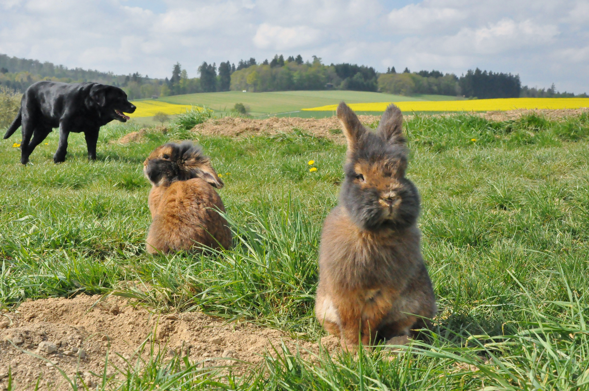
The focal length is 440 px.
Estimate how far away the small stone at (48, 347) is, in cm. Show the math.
Edge pixels: (38, 345), (57, 349)
Actual span: about 10.5 cm
Span in pixels = sqrt((57 - 38)^2 + (349 - 345)^2) = 19 px
Depth = focal length * actual span / span in pixels = 440 * 10.5 / 19 = 243.2 cm
